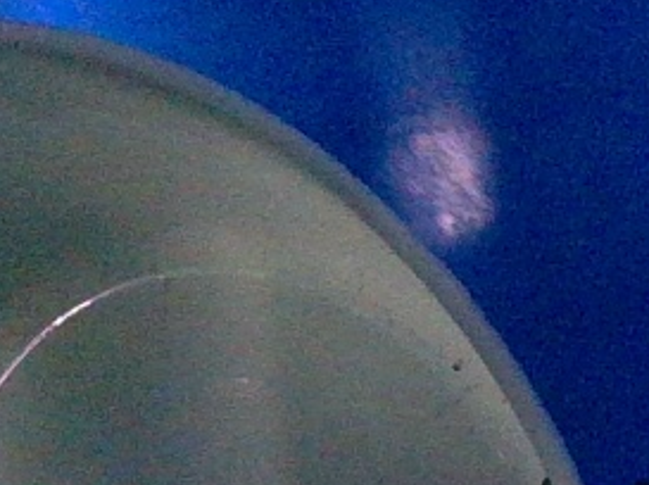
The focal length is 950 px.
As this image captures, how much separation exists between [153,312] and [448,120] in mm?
57

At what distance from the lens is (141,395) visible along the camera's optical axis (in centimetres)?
12.9

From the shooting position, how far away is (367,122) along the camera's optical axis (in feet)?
0.522

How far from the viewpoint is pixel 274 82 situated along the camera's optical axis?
0.551 feet

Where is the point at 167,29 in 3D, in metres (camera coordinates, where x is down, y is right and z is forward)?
(-0.038, -0.027, 0.179)

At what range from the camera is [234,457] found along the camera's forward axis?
122 mm

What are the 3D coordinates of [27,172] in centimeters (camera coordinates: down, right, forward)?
(-0.7, -3.1, 11.1)

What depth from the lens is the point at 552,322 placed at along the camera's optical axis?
14.2 centimetres

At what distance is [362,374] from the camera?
0.114 metres

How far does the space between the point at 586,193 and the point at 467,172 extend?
1.9cm

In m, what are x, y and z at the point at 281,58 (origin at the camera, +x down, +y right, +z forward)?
(-0.031, -0.007, 0.168)

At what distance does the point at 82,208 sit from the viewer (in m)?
0.117

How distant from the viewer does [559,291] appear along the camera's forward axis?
14.2 centimetres

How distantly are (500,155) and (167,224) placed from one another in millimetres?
57

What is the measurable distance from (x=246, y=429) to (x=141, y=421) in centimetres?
1.6

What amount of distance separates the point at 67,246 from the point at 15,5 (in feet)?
0.286

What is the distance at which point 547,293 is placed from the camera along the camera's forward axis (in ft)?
0.469
